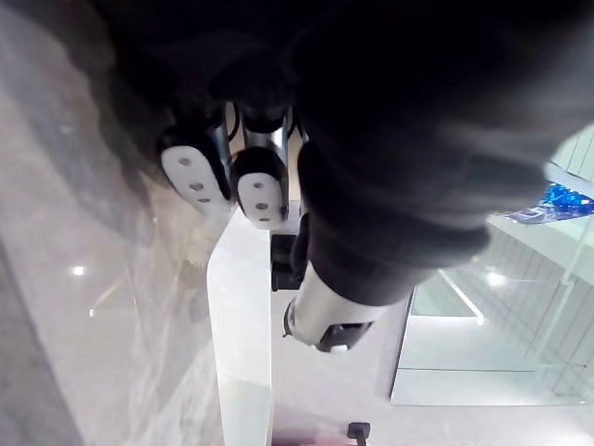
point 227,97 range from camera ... 0.075 meters
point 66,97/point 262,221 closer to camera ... point 66,97
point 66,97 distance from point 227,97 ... 0.033 meters
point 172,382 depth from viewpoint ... 0.110 meters
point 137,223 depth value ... 0.088 meters
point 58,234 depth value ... 0.060 meters
